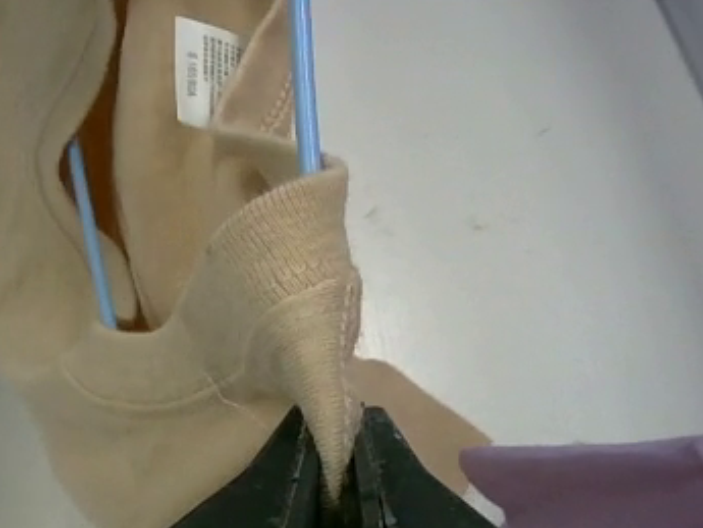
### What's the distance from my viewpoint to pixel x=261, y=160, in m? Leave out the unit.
0.193

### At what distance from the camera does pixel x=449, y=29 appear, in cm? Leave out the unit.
76.9

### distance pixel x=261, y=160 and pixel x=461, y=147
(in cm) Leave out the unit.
52.5

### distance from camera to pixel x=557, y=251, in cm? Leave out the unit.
66.9

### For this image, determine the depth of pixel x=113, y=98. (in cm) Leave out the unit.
24.0

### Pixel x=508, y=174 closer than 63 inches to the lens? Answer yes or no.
yes

